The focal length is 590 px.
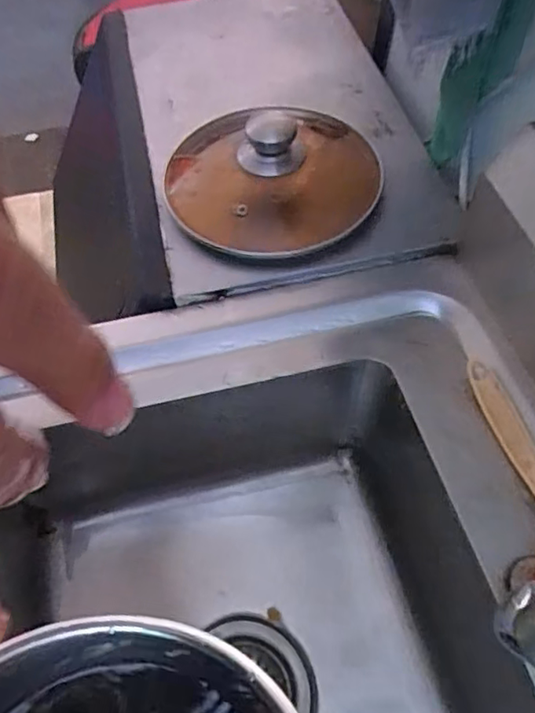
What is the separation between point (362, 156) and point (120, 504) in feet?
1.24

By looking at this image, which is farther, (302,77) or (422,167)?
(302,77)

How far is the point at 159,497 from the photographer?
53.7cm

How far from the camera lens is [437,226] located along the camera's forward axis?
47.2 cm

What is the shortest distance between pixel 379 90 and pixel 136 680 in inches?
20.68

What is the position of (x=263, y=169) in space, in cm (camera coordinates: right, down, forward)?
(-0.4, -15.3, 47.5)

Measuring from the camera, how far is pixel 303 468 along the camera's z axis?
55.7 cm

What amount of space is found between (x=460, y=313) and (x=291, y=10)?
1.414ft

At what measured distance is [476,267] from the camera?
457 millimetres

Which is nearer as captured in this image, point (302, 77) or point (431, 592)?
point (431, 592)

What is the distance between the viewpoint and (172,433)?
47.0 cm

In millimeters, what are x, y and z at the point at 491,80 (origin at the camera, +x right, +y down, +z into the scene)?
(164, -203, 437)

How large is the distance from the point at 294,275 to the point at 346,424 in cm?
13.9

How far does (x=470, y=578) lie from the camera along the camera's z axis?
1.628 ft

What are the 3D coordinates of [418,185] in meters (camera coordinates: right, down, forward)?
(0.127, -0.145, 0.501)

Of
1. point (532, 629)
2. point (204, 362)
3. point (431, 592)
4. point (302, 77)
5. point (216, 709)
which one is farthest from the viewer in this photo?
point (302, 77)

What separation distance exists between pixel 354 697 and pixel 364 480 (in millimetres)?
173

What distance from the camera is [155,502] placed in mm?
539

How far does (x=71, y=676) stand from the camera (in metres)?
0.28

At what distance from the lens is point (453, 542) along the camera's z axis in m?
0.51

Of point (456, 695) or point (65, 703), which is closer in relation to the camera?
point (65, 703)

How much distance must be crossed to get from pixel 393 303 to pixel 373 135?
0.18 meters

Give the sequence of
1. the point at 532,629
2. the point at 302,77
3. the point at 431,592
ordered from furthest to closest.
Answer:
the point at 302,77 > the point at 431,592 > the point at 532,629
